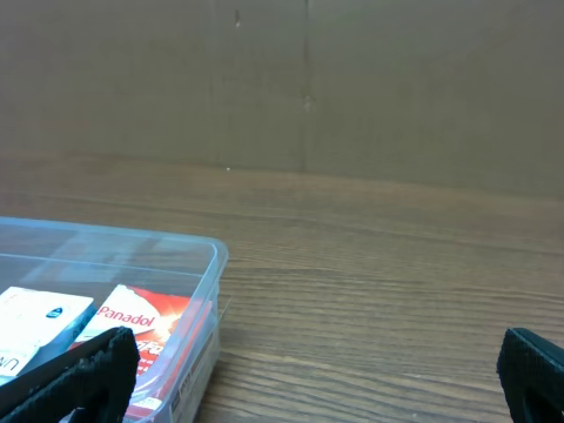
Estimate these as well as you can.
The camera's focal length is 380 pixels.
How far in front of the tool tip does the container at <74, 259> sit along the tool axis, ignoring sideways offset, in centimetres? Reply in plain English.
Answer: Along the tool axis, the container at <74, 259> sits beyond the tool tip by 18.3 centimetres.
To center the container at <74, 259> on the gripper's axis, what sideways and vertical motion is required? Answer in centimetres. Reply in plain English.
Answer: Aligning the claw with the container at <74, 259> in the end effector's frame takes 19.0 centimetres to the left and 8.9 centimetres down.
